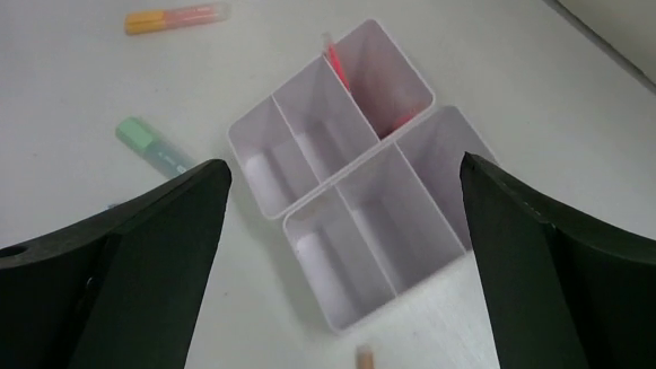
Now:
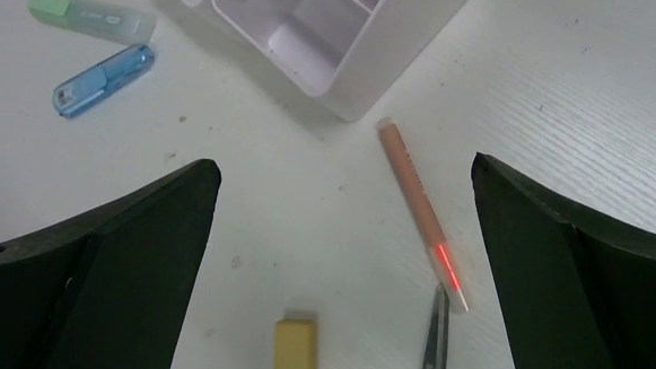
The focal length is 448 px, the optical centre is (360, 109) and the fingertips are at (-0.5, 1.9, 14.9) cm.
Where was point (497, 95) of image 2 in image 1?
[451, 360]
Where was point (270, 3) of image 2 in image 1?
[314, 221]
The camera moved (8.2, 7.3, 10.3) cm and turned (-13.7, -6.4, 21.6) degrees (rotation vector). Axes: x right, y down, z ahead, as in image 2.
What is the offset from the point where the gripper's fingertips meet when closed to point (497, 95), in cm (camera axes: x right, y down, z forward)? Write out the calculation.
Match in image 1: (451, 360)
Lens distortion: small
Without the rotation = (451, 360) rotated by (13.7, 6.4, -21.6) degrees = (557, 187)
Shift in y = 187 - 95 = 92 px
Pixels from centre = 187 - 109 = 78 px
Depth = (focal length × move down - pixels from centre × move ahead) / shift = (448 × 7.3 - 78 × 10.3) / 92 = (3270.4 - 803.4) / 92 = 2467 / 92 = 26.8 cm
Right of the camera = (x - centre x) × depth / focal length = (497 - 360) × 26.8 / 448 = 8.2 cm
Down from the camera = (y - centre y) × depth / focal length = (95 - 109) × 26.8 / 448 = -0.8 cm
Offset = (right, down, depth) - fingertips = (8.2, -0.8, 26.8) - (-0.5, 1.9, 14.9) = (8.7, -2.7, 11.9) cm
If I closed now, would that point be between the fingertips? no
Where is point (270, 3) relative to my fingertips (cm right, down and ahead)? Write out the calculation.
Match in image 1: (314, 221)
Lens distortion: small
Without the rotation = (314, 221) rotated by (13.7, 6.4, -21.6) degrees = (387, 113)
Shift in x = 387 - 270 = 117 px
Pixels from centre = 387 - 360 = 27 px
Depth = (focal length × move right - pixels from centre × move ahead) / shift = (448 × 8.2 - 27 × 10.3) / 117 = (3673.6 - 278.1) / 117 = 3395.5 / 117 = 29.0 cm
Right of the camera = (x - centre x) × depth / focal length = (270 - 360) × 29.0 / 448 = -5.8 cm
Down from the camera = (y - centre y) × depth / focal length = (3 - 109) × 29.0 / 448 = -6.9 cm
Offset = (right, down, depth) - fingertips = (-5.8, -6.9, 29.0) - (-0.5, 1.9, 14.9) = (-5.3, -8.8, 14.1) cm
If I closed now, would that point be between the fingertips? no
